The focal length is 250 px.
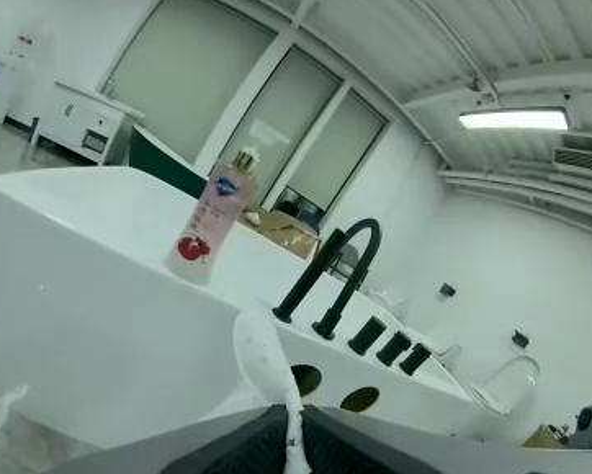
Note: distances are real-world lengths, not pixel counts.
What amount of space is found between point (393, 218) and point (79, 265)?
392.2cm

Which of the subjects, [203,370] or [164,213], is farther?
[164,213]

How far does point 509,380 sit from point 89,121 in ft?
16.767

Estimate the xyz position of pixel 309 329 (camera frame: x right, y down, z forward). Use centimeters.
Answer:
(2.9, 18.4, 46.8)

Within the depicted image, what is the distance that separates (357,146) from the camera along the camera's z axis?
352.7cm

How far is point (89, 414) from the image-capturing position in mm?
358

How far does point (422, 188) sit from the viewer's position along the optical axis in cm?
373.6

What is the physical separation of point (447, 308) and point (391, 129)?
257.6cm

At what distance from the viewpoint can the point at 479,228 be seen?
306.2 centimetres

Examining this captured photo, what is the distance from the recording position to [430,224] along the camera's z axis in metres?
3.888

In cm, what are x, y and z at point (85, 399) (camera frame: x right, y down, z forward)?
(-45.0, 32.3, 34.9)

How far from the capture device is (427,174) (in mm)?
3693

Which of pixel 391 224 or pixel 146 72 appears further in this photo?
pixel 391 224

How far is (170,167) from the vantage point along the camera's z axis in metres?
2.291

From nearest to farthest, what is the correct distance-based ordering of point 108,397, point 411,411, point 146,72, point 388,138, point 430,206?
point 108,397, point 411,411, point 146,72, point 388,138, point 430,206

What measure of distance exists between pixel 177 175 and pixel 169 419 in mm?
2360

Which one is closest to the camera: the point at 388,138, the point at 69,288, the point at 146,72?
the point at 69,288

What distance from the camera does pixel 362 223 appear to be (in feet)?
2.026

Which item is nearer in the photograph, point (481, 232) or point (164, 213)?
point (164, 213)

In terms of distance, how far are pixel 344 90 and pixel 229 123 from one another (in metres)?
1.547

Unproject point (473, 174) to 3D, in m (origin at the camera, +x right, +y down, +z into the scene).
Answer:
(2.377, -0.933, 2.994)

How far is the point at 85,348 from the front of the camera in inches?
12.95

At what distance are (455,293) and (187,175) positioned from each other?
136.92 inches
